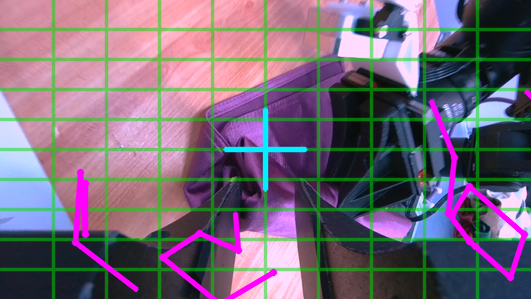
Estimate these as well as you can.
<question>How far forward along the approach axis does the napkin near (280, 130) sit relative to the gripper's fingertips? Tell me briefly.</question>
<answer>Estimated 7.3 centimetres.</answer>
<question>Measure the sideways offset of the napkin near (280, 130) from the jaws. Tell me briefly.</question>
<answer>0.9 centimetres right or so.</answer>
